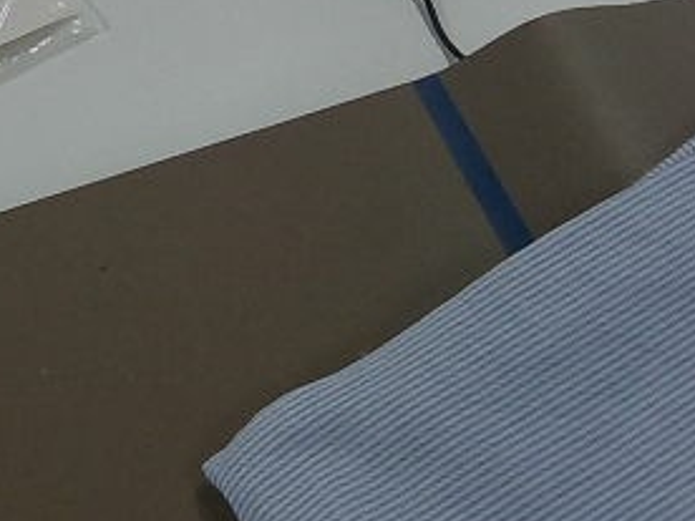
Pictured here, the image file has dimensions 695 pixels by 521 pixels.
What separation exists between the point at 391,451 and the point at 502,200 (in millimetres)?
109

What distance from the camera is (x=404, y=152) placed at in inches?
16.61

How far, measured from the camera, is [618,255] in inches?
14.39

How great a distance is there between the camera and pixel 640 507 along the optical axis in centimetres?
33.9

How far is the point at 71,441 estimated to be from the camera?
364 millimetres

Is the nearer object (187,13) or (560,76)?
(560,76)

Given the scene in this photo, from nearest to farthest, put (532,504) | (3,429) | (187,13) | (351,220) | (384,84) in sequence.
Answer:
1. (532,504)
2. (3,429)
3. (351,220)
4. (384,84)
5. (187,13)

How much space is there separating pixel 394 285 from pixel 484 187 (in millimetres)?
51

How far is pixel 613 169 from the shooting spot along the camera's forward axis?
1.356 feet

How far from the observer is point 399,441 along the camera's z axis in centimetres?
34.2

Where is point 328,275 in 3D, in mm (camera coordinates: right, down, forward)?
(-6, 5, 395)

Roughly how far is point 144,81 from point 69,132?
0.05m

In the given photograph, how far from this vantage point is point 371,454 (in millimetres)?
339

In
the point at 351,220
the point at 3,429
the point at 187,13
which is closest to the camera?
the point at 3,429

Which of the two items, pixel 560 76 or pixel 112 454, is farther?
pixel 560 76

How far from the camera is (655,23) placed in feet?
1.47

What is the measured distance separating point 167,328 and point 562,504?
0.448ft

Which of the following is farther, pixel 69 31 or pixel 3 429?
pixel 69 31

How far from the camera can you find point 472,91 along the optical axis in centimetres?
43.3

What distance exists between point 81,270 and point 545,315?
15.7 centimetres

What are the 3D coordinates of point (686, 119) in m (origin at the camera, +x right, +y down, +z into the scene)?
(0.119, -0.050, 0.423)

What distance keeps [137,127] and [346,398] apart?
278 mm

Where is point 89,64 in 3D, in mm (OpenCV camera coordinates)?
(-136, -103, 605)
